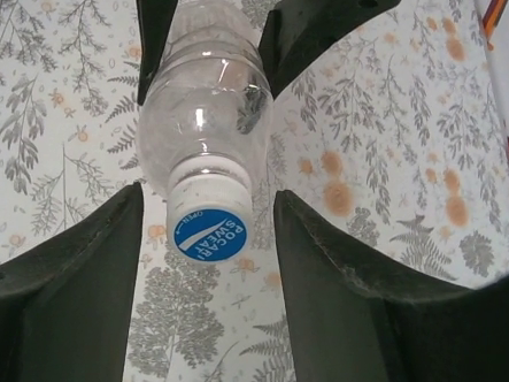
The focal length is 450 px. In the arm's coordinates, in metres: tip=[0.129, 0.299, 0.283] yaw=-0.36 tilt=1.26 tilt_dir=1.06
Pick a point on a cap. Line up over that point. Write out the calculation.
Cap: pixel (210, 224)
Spot straight below the gripper: (208, 199)
Error right in the picture ≈ 0.002 m
Error up in the picture ≈ -0.008 m
Picture right, in the arm's axes = (cos(yaw), sin(yaw)) = (cos(-0.36), sin(-0.36)) = (0.936, -0.352)
Picture up, in the arm's axes = (-sin(yaw), cos(yaw)) = (0.352, 0.936)
Move = error right · picture right + error up · picture up = 0.002 · (0.936, -0.352) + (-0.008) · (0.352, 0.936) = (-0.001, -0.008) m
Target = tip + move = (0.129, 0.299) + (-0.001, -0.008) = (0.128, 0.291) m
Distance to move = √((-0.001)² + (-0.008)²) = 0.008 m
Lined up before the move (within 0.02 m)? 0.008 < 0.02, so yes
